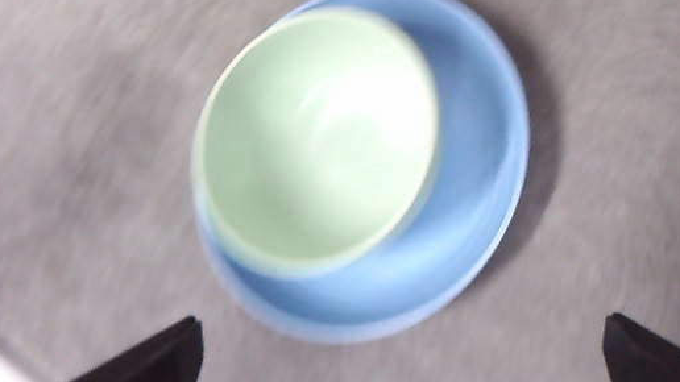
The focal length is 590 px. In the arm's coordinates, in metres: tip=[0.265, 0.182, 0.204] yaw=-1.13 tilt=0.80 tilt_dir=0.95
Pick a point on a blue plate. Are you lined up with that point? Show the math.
Blue plate: at (373, 298)
Going straight down, the gripper lands at: (574, 359)
Offset right in the picture ≈ -0.097 m
Offset up in the picture ≈ 0.030 m
Picture right, in the arm's axes = (cos(yaw), sin(yaw)) = (cos(-1.13), sin(-1.13)) = (0.427, -0.904)
Picture up, in the arm's axes = (-sin(yaw), cos(yaw)) = (0.904, 0.427)
Move = offset right · picture right + offset up · picture up = -0.097 · (0.427, -0.904) + 0.030 · (0.904, 0.427) = (-0.014, 0.100) m
Target = tip + move = (0.265, 0.182) + (-0.014, 0.100) = (0.251, 0.282) m
Distance to move = √((-0.014)² + 0.100²) = 0.101 m
Lined up (within 0.02 m)? 0.101 ≥ 0.02, so no
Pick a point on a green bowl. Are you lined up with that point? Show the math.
Green bowl: at (318, 128)
Going straight down, the gripper lands at: (574, 359)
Offset right in the picture ≈ -0.130 m
Offset up in the picture ≈ 0.129 m
Picture right, in the arm's axes = (cos(yaw), sin(yaw)) = (cos(-1.13), sin(-1.13)) = (0.427, -0.904)
Picture up, in the arm's axes = (-sin(yaw), cos(yaw)) = (0.904, 0.427)
Move = offset right · picture right + offset up · picture up = -0.130 · (0.427, -0.904) + 0.129 · (0.904, 0.427) = (0.061, 0.173) m
Target = tip + move = (0.265, 0.182) + (0.061, 0.173) = (0.326, 0.355) m
Distance to move = √(0.061² + 0.173²) = 0.183 m
Lined up (within 0.02 m)? 0.183 ≥ 0.02, so no
